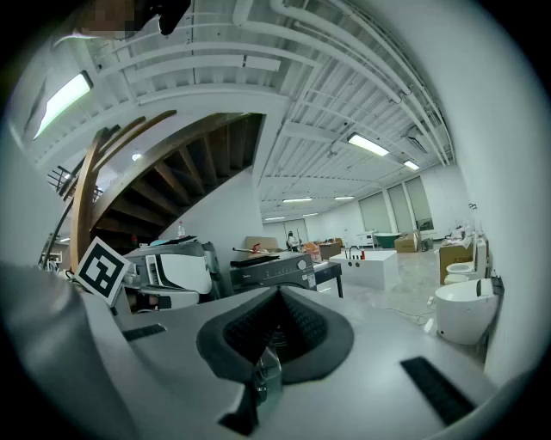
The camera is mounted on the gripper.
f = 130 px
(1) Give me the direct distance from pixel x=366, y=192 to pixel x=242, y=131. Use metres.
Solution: 6.49
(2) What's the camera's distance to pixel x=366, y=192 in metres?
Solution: 5.70
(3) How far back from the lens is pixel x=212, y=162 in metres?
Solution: 1.62
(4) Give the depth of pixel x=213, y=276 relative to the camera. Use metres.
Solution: 1.45
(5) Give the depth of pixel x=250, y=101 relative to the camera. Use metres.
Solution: 1.08
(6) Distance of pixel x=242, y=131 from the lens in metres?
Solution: 1.50
